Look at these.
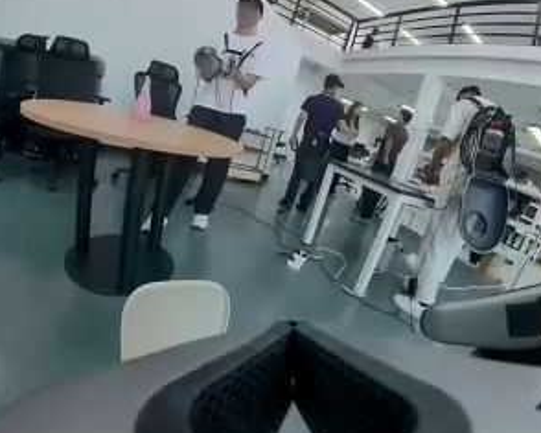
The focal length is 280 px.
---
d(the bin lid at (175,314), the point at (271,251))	5 ft
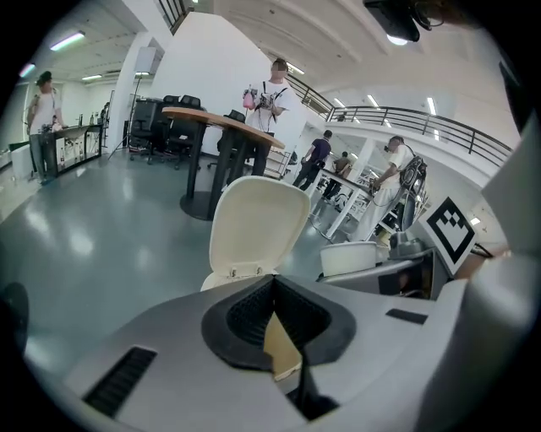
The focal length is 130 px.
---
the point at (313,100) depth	12 ft
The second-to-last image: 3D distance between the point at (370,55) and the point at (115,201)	15 ft
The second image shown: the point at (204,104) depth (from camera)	6 ft
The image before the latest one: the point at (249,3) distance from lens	5 ft
